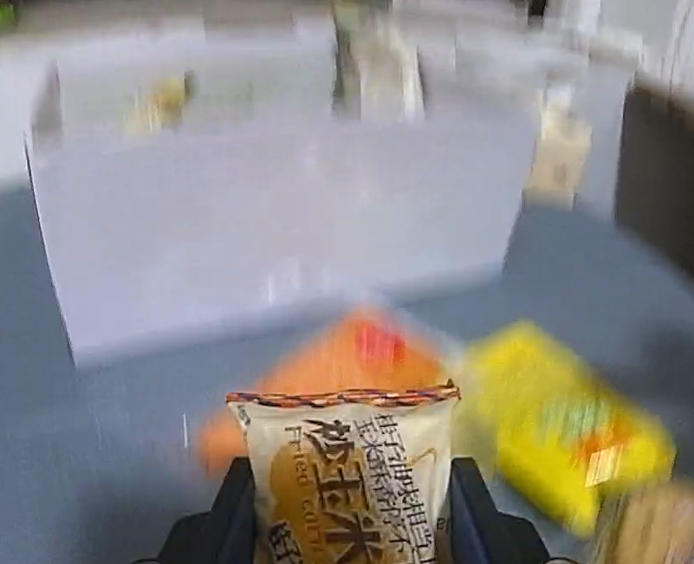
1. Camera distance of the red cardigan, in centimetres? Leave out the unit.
Not in this picture.
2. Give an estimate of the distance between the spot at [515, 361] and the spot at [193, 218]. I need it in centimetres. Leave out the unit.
18.3
